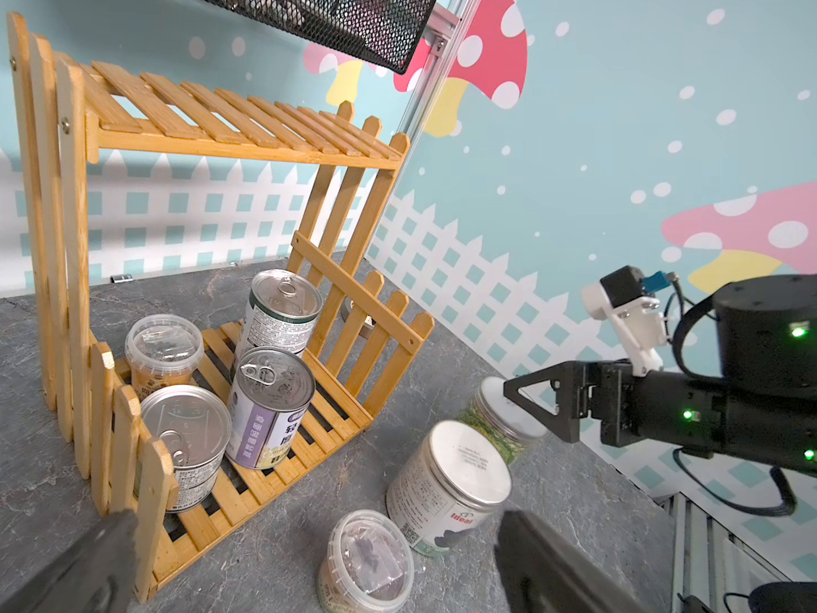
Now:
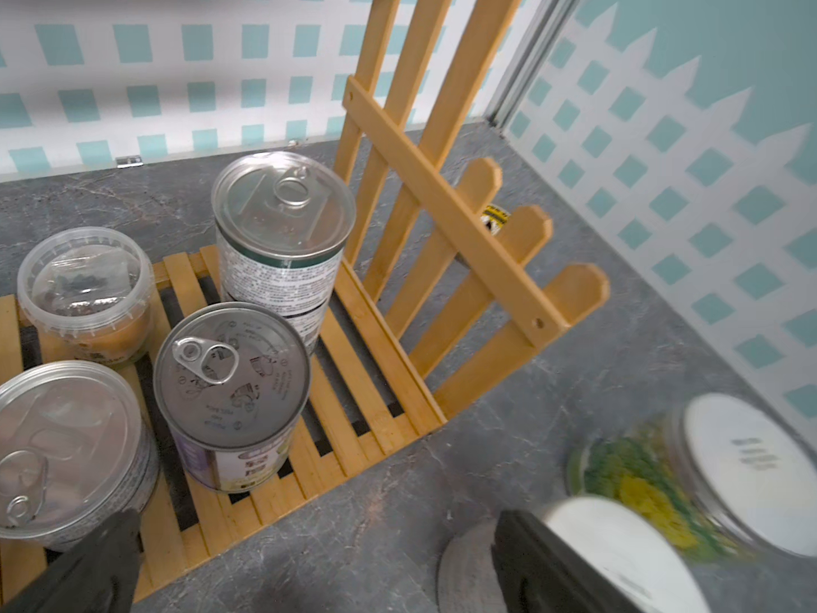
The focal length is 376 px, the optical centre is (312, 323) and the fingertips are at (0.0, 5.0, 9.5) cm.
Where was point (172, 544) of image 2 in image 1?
[237, 501]
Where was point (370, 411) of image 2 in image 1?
[331, 418]
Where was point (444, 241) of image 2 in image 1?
[360, 311]
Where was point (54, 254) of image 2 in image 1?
[139, 331]
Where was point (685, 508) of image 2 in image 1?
[491, 431]
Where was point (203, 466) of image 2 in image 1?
[262, 437]
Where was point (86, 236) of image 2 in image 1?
[154, 320]
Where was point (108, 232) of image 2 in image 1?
[170, 316]
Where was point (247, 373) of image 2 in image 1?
[282, 379]
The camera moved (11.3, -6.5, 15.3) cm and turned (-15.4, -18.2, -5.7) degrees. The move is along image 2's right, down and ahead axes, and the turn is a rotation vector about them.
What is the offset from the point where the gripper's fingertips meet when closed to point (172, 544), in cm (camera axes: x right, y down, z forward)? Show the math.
In image 1: (237, 501)
Lens distortion: small
Corrected for the turn = (237, 501) rotated by (15.4, 18.2, 5.7) degrees = (348, 385)
Parallax in x = 348 - 172 = 176 px
Pixels from centre = 348 - 312 = 36 px
Depth = (focal length × move right - pixels from centre × move ahead) / parallax = (376 × 11.3 - 36 × 15.3) / 176 = (4248.8 - 550.8) / 176 = 3698 / 176 = 21.0 cm
Right of the camera ≈ -7.9 cm
Down from the camera ≈ 11.6 cm
Offset = (right, down, depth) - fingertips = (-7.9, 11.6, 21.0) - (0.0, 5.0, 9.5) = (-7.9, 6.6, 11.5) cm
Between the fingers? no
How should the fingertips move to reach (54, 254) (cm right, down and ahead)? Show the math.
In image 1: (139, 331)
Lens distortion: small
Corrected for the turn = (139, 331) rotated by (15.4, 18.2, 5.7) degrees = (271, 220)
Parallax in x = 271 - 54 = 217 px
Pixels from centre = 271 - 312 = -41 px
Depth = (focal length × move right - pixels from centre × move ahead) / parallax = (376 × 11.3 - (-41) × 15.3) / 217 = (4248.8 - (-627.3)) / 217 = 4876.1 / 217 = 22.5 cm
Right of the camera ≈ -15.5 cm
Down from the camera ≈ -3.8 cm
Offset = (right, down, depth) - fingertips = (-15.5, -3.8, 22.5) - (0.0, 5.0, 9.5) = (-15.5, -8.8, 13.0) cm
Between the fingers? no
